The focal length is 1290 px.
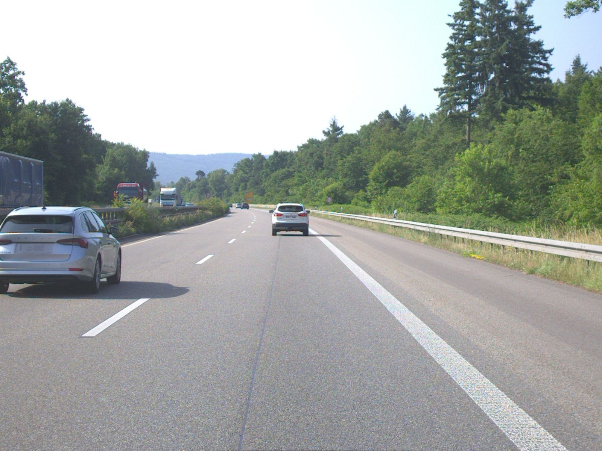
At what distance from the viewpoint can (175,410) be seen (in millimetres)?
9610

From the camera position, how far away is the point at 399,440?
27.8 feet

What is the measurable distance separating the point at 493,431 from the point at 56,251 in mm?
11377

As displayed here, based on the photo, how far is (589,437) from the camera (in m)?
8.71

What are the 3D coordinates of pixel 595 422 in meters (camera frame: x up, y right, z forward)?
(-1.41, 2.12, 9.30)

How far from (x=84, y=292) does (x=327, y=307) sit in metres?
3.70

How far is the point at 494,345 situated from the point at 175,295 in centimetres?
825

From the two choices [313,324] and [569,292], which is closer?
[313,324]

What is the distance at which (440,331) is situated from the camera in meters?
15.9

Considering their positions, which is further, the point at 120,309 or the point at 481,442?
the point at 120,309

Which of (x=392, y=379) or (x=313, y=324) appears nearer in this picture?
(x=392, y=379)

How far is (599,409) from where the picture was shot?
992 cm

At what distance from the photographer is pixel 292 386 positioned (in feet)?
35.8

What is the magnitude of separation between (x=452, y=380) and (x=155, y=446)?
3970 millimetres

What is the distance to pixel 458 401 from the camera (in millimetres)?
10244

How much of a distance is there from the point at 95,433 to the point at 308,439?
1422 millimetres

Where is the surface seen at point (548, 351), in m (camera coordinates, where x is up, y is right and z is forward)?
(-1.34, 2.64, 13.78)

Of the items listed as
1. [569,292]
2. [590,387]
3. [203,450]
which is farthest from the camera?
[569,292]

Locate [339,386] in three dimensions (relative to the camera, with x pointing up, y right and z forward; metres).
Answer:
(-1.37, 0.33, 11.02)

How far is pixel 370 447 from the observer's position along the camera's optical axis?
818 cm

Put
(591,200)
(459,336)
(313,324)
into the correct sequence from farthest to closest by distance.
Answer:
(591,200) → (313,324) → (459,336)

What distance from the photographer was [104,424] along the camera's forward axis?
9.03 metres

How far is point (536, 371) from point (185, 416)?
4105 millimetres
